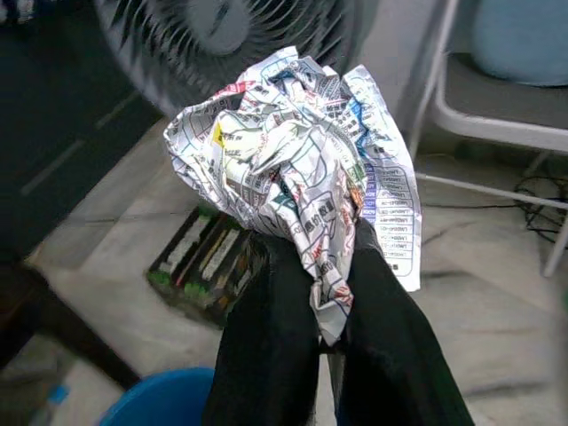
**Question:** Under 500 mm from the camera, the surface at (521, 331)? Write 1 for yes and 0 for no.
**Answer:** 0

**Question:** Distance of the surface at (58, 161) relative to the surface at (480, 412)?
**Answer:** 1206 mm

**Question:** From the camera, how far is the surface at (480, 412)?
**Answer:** 739 mm

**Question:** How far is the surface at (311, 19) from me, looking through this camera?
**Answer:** 331 mm

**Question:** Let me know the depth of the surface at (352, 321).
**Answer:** 58 mm

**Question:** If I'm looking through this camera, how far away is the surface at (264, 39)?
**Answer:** 344 mm

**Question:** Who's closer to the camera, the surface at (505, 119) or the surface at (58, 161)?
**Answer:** the surface at (505, 119)

